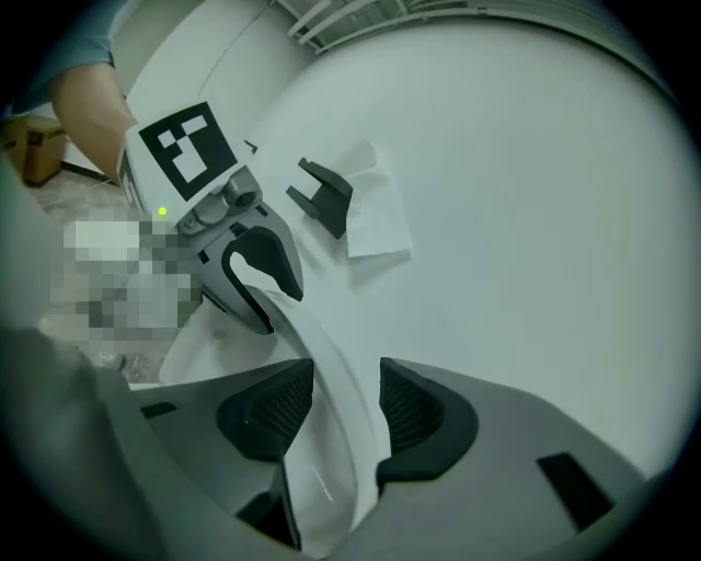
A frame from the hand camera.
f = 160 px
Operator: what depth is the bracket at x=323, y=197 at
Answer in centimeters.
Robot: 39.0 cm
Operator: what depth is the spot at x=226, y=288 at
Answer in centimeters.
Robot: 11.9 cm
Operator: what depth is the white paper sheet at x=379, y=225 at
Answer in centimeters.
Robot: 28.0 cm
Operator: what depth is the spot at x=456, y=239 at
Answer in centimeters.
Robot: 22.3 cm
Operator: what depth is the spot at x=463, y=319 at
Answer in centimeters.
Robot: 19.9 cm
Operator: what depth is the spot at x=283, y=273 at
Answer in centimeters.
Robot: 17.9 cm
